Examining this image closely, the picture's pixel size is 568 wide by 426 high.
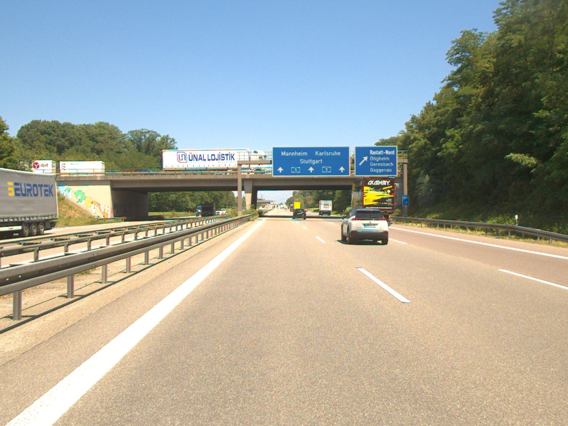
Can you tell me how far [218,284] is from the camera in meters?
12.2

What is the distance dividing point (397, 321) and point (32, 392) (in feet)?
16.2

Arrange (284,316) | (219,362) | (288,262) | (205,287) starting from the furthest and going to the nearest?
(288,262) > (205,287) > (284,316) > (219,362)

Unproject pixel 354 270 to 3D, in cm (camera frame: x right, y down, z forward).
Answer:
(175, 136, 1503)

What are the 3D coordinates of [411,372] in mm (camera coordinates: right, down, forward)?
(1199, 1431, 5764)

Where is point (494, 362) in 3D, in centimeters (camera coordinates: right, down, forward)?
(213, 143, 616)

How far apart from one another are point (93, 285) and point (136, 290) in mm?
1305

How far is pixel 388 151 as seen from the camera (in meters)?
74.6

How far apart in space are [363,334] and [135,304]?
13.0 feet

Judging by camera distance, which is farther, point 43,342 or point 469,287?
point 469,287

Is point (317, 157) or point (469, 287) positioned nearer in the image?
point (469, 287)

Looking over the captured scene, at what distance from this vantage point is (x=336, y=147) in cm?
7466

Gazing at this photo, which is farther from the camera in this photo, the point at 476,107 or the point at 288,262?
the point at 476,107

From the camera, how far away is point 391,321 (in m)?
8.32

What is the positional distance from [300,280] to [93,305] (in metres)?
4.70

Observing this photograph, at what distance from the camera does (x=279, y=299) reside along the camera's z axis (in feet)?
33.8

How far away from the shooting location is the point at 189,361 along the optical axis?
6.11 metres

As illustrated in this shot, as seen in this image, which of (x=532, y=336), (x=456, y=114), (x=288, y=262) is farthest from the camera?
(x=456, y=114)

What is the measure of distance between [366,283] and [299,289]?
177 centimetres

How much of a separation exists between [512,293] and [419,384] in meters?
6.61

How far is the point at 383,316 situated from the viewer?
8.73m

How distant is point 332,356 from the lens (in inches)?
250

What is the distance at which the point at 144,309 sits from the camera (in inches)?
363
